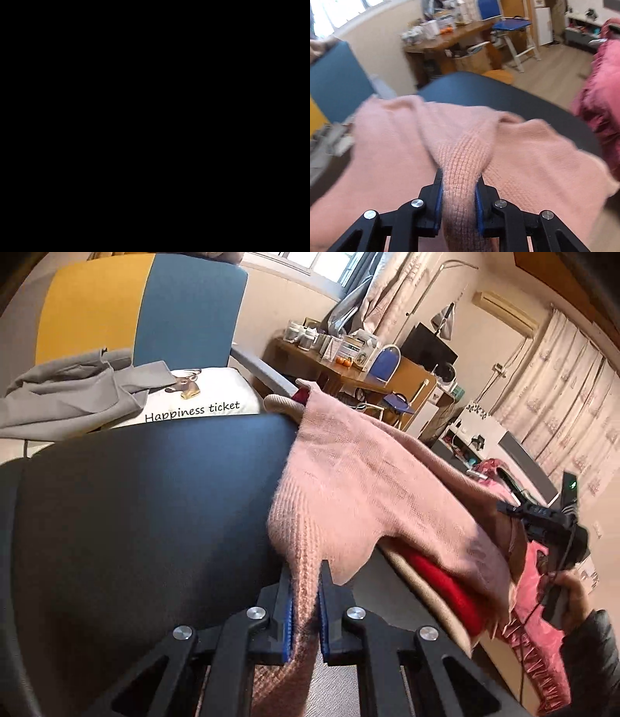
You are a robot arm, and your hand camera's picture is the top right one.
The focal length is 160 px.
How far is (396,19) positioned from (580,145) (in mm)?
1389

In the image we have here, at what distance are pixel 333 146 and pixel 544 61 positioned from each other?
1928mm

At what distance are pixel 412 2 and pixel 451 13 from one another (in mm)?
409

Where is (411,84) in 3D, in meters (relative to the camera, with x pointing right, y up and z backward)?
(-0.476, 0.370, -1.298)

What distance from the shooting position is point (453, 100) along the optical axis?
41.5cm

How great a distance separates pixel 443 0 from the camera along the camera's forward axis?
38.15 inches

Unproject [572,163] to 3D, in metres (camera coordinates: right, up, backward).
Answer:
(0.155, -0.051, -0.181)

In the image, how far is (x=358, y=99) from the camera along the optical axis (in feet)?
2.639

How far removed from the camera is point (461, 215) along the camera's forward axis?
0.292 feet

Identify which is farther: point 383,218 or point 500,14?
point 500,14

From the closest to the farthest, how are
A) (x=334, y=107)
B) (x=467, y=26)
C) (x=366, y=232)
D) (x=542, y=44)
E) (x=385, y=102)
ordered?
(x=366, y=232) → (x=385, y=102) → (x=334, y=107) → (x=467, y=26) → (x=542, y=44)

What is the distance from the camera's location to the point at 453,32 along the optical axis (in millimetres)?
927

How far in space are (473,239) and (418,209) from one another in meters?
0.045

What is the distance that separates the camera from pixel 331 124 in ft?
2.370

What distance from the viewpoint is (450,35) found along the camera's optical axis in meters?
0.878

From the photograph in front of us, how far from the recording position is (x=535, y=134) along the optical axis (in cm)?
21.8

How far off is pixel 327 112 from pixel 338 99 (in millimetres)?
120

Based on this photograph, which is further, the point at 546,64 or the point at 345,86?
the point at 546,64

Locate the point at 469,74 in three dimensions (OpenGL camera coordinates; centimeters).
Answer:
(1.7, 17.0, -49.3)

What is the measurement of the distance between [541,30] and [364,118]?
6.201 feet

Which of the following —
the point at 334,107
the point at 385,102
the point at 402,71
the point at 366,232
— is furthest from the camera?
the point at 402,71

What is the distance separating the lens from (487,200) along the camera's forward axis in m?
0.084

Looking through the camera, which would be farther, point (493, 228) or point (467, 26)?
point (467, 26)
